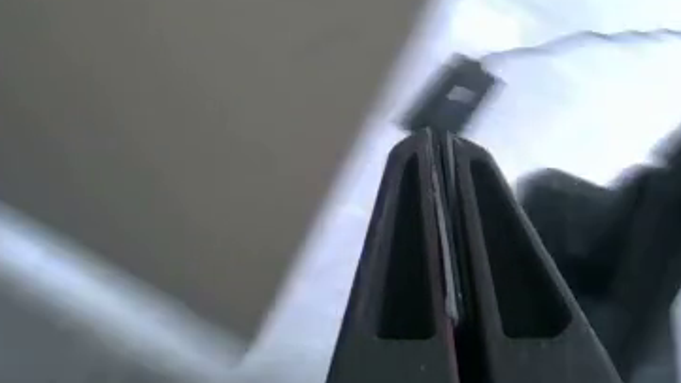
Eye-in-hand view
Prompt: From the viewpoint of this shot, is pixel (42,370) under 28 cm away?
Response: No.

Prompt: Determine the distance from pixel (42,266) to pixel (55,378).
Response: roughly 13.2 cm

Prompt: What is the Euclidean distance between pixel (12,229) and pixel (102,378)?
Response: It's about 21.0 cm.

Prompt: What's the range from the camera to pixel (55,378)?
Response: I'd estimate 71.1 cm.

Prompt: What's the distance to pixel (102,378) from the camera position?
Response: Estimated at 72.6 cm.

